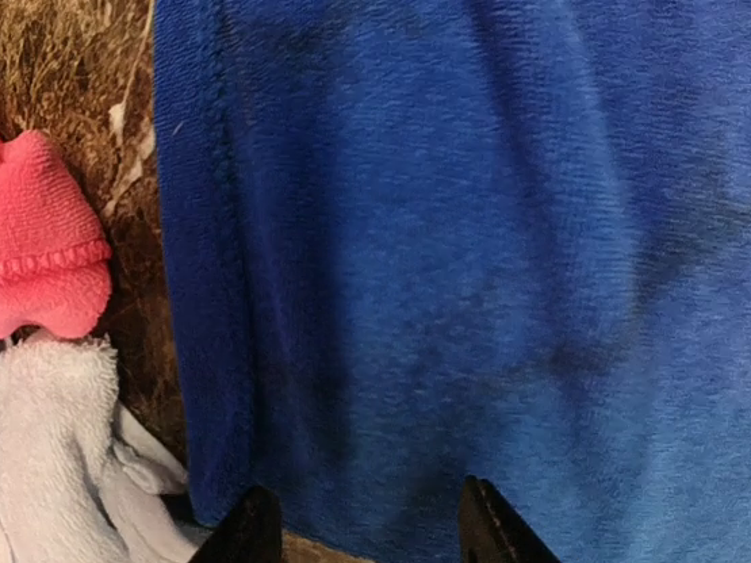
(1) is the blue towel at (483, 172) farther than 170 millimeters from the gripper fingertips, measured straight-line?
[A] No
[B] Yes
Solution: A
(2) Would a 40 millimeters advance of the gripper leave its fingertips short of the spot where they're even with the pink towel at (23, 249)?
[A] No
[B] Yes
Solution: A
(3) in this photo, which way does the pink towel at (23, 249) have to slide to end up at the blue towel at (483, 172): right or left?
[A] right
[B] left
Solution: A
